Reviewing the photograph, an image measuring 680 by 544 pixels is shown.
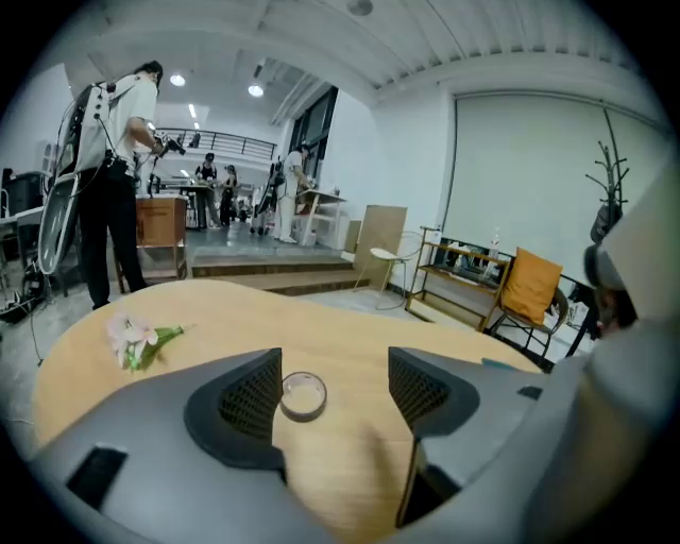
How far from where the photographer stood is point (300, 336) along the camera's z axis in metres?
0.27

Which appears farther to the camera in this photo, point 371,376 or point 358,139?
point 358,139

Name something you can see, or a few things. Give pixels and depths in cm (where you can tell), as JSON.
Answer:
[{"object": "shelf", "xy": [479, 275], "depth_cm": 127.3}, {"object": "ring", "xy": [302, 394]}]

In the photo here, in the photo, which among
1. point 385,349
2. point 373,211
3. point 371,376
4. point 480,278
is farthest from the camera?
point 373,211

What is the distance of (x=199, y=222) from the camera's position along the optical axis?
2.30 meters

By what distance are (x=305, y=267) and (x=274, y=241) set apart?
0.87 metres

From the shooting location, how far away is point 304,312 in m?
0.35

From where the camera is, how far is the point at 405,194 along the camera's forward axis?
167.9cm

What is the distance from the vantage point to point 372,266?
6.615 feet

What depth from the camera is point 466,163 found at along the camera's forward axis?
1.24 metres

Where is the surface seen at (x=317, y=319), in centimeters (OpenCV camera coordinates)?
(-4.5, 10.1, 33.4)

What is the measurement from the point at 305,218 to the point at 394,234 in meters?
1.28

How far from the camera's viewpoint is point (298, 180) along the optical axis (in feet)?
7.16

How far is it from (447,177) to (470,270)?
995 millimetres

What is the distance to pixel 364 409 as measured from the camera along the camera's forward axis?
0.16 meters

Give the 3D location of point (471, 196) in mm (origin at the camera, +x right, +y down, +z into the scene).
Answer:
(1353, -775, 1275)

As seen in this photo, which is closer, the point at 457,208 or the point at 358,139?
the point at 457,208

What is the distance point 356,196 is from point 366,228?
0.59 metres
